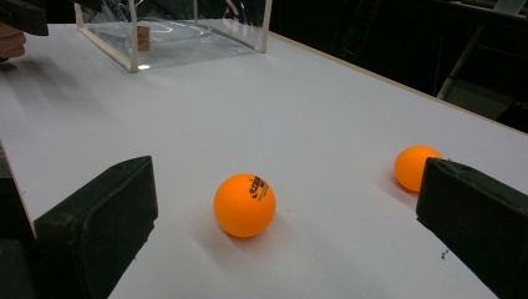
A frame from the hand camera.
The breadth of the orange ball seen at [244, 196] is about 0.037 metres.
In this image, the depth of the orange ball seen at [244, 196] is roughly 0.159 metres.
